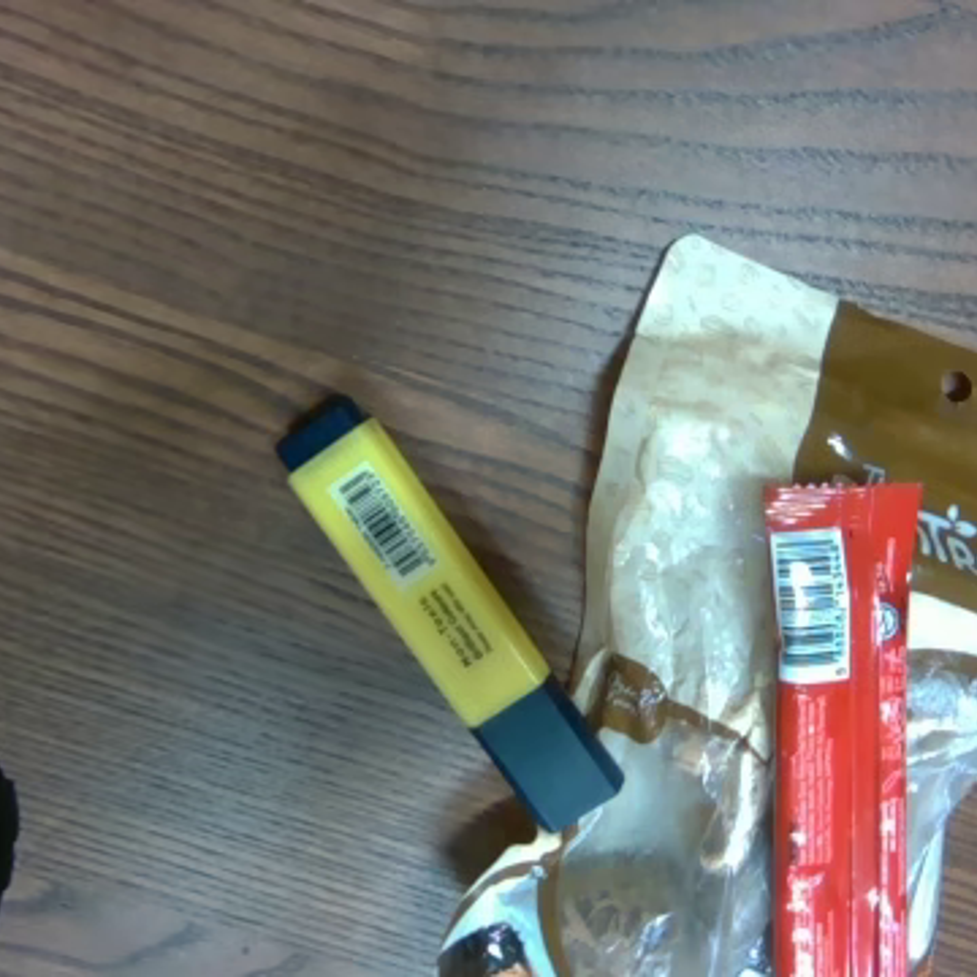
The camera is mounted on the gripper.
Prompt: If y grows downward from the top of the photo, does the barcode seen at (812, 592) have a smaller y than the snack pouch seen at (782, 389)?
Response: no

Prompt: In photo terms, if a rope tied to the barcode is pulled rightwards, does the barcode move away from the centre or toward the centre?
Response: away from the centre

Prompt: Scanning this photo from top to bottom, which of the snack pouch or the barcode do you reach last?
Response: the barcode

